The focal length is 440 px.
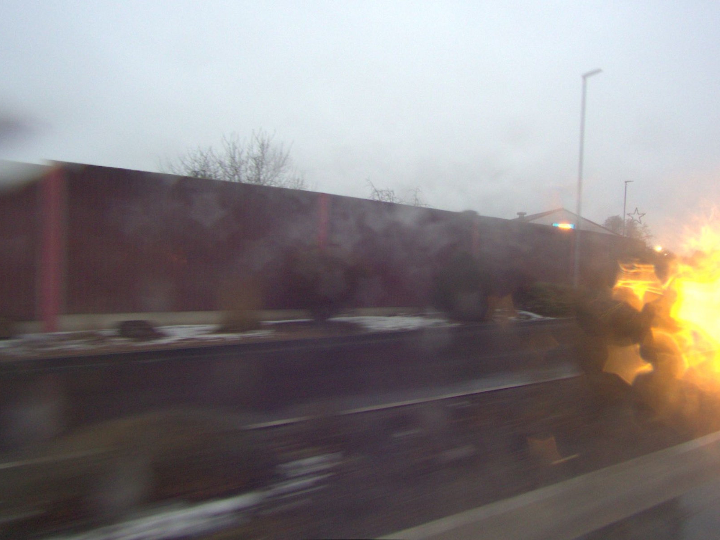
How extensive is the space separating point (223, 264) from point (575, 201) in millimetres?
12047

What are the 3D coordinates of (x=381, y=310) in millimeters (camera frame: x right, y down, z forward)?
(630, 1143, 13138)

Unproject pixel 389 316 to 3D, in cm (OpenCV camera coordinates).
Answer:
(77, 120, 1184)

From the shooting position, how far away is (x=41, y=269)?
8.88 meters

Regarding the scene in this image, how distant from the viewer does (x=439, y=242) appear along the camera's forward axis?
14.3 meters

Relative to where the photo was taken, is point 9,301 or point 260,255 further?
point 260,255

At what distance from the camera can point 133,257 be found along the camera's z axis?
31.6 ft

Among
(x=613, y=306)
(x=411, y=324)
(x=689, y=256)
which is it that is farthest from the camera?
(x=689, y=256)

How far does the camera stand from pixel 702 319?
4263mm

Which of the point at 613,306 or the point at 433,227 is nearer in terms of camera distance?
the point at 613,306

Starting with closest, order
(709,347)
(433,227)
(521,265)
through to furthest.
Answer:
(709,347) < (433,227) < (521,265)

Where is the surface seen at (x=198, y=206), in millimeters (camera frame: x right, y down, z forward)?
(-3751, -1416, 10300)

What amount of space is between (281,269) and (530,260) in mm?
10385

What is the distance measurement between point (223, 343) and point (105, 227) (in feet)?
12.5

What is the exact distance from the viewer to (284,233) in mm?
11398

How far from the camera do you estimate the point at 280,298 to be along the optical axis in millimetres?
11358

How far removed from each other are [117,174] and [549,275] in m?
15.5

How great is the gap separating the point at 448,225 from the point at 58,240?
10.6 meters

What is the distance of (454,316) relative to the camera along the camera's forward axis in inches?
491

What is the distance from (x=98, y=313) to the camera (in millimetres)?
9358

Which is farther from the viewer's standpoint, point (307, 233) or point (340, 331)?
point (307, 233)

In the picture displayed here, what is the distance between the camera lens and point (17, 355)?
6.90 meters

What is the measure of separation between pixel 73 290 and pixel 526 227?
14.6 m
